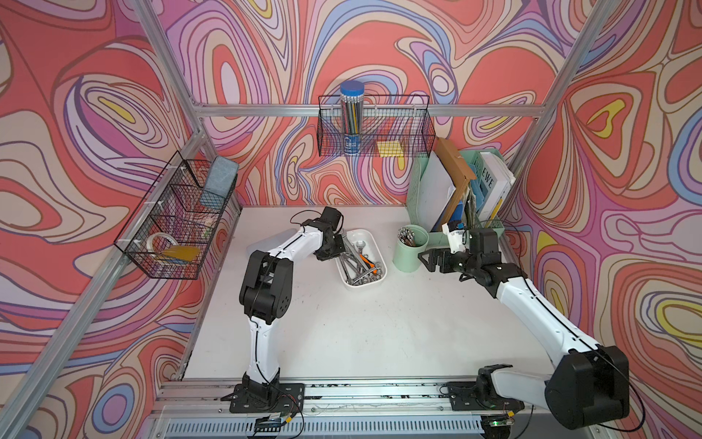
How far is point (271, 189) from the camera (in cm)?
119.3
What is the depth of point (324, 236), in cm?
73.6
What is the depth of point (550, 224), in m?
0.91
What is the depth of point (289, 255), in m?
0.58
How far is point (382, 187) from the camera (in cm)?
119.5
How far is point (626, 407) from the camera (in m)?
0.41
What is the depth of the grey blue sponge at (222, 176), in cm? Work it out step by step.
Edges: (215, 193), (229, 159)
Physical size: about 11.3 cm
Apparent size = sqrt((229 - 215)^2 + (193 - 159)^2) = 37 px
Focal length: about 270 px
Distance = focal length * physical size / apparent size = 270 * 11.3 / 37 = 82.5 cm
